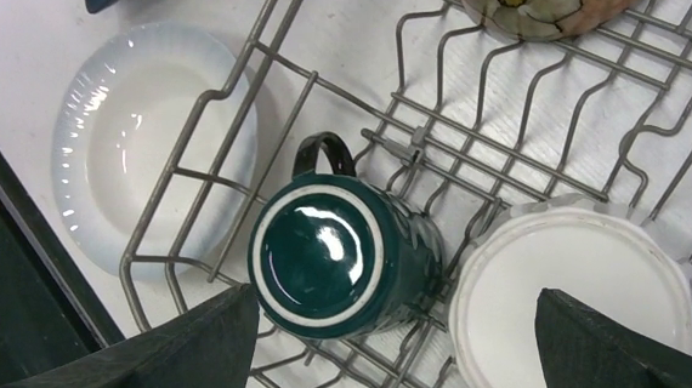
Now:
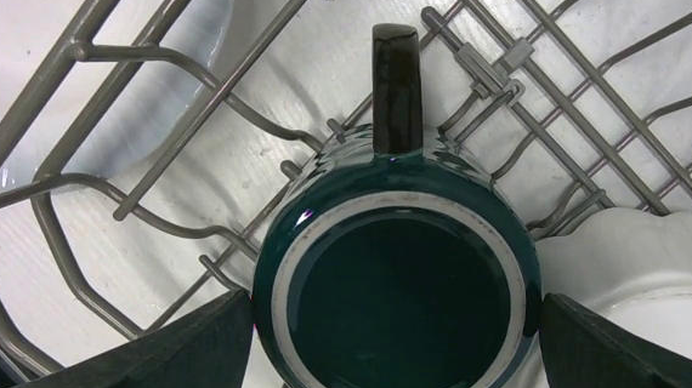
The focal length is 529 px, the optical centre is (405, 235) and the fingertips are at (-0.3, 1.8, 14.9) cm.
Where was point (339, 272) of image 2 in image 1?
[281, 231]
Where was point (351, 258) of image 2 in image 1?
[292, 224]
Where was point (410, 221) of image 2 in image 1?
[319, 199]
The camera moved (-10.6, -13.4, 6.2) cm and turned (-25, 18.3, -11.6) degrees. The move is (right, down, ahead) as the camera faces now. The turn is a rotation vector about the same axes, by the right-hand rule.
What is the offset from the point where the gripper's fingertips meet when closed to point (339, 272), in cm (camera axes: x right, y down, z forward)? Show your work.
Same point in image 1: (281, 231)
Lens distortion: small
With the camera's turn undone = (281, 231) rotated by (25, -18.3, 11.6) degrees = (80, -93)
Parallax in y = -93 − 272 = -365 px
Pixels from centre = -93 − 235 = -328 px
Depth = (focal length × move down − pixels from centre × move ahead) ÷ parallax = (529 × (-13.4) − (-328) × 6.2) ÷ (-365) = (-7088.6 − (-2033.6)) ÷ (-365) = -5055 ÷ (-365) = 13.8 cm
Right of the camera = (x − centre x) × depth ÷ focal length = (339 − 405) × 13.8 ÷ 529 = -1.7 cm
Down from the camera = (y − centre y) × depth ÷ focal length = (272 − 235) × 13.8 ÷ 529 = 1.0 cm
From the fingertips = (right, down, depth) − fingertips = (-1.7, 1.0, 13.8) − (-0.3, 1.8, 14.9) = (-1.4, -0.8, -1.1) cm
Between the fingers? maybe
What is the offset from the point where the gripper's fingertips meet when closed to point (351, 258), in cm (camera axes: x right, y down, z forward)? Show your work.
Same point in image 1: (292, 224)
Lens distortion: small
With the camera's turn undone = (292, 224) rotated by (25, -18.3, 11.6) degrees = (97, -98)
Parallax in y = -98 − 258 = -356 px
Pixels from centre = -98 − 235 = -333 px
Depth = (focal length × move down − pixels from centre × move ahead) ÷ parallax = (529 × (-13.4) − (-333) × 6.2) ÷ (-356) = (-7088.6 − (-2064.6)) ÷ (-356) = -5024 ÷ (-356) = 14.1 cm
Right of the camera = (x − centre x) × depth ÷ focal length = (351 − 405) × 14.1 ÷ 529 = -1.4 cm
Down from the camera = (y − centre y) × depth ÷ focal length = (258 − 235) × 14.1 ÷ 529 = 0.6 cm
From the fingertips = (right, down, depth) − fingertips = (-1.4, 0.6, 14.1) − (-0.3, 1.8, 14.9) = (-1.1, -1.2, -0.8) cm
Between the fingers? maybe
